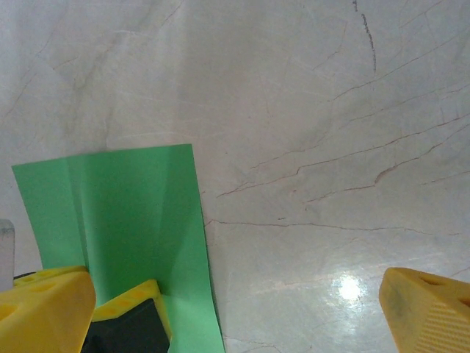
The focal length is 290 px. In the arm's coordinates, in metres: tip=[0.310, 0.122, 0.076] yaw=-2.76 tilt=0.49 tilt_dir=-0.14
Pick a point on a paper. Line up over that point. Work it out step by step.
Paper: at (118, 213)
Spot straight below the gripper: (288, 219)
Gap right in the picture ≈ -0.124 m
Gap up in the picture ≈ -0.015 m, after correcting for the viewing angle (in raw pixels, the point is above the landing spot)
Picture right, in the arm's axes = (cos(yaw), sin(yaw)) = (cos(-2.76), sin(-2.76)) = (-0.928, -0.372)
Picture up, in the arm's axes = (-sin(yaw), cos(yaw)) = (0.372, -0.928)
Move = gap right × picture right + gap up × picture up = -0.124 × (-0.928, -0.372) + (-0.015) × (0.372, -0.928) = (0.109, 0.060) m
New position = tip + move = (0.310, 0.122) + (0.109, 0.060) = (0.419, 0.182) m
Distance to move = √(0.109² + 0.060²) = 0.124 m
Lined up already (within 0.02 m)? 0.124 ≥ 0.02, so no
